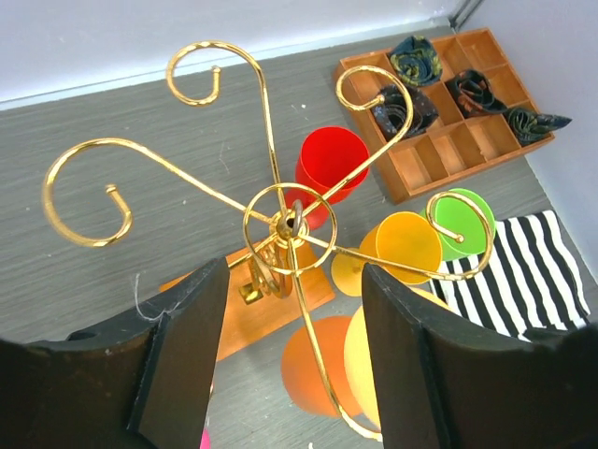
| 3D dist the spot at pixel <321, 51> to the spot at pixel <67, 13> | 40 centimetres. |
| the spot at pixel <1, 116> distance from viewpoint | 51 centimetres. |
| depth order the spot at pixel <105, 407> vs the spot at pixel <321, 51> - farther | The spot at pixel <321, 51>. |
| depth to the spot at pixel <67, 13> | 45 centimetres. |
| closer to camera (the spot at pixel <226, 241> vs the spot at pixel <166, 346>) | The spot at pixel <166, 346>. |
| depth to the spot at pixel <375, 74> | 68 centimetres. |
